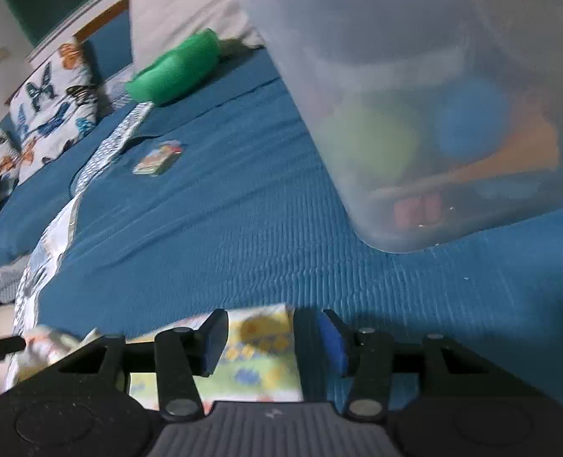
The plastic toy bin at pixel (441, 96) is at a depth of 12.3cm.
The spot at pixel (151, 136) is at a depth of 55.0cm.
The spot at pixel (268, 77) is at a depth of 50.6cm.
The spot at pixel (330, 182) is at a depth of 26.6cm.
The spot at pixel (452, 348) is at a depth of 7.8cm.
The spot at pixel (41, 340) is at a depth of 24.2cm.
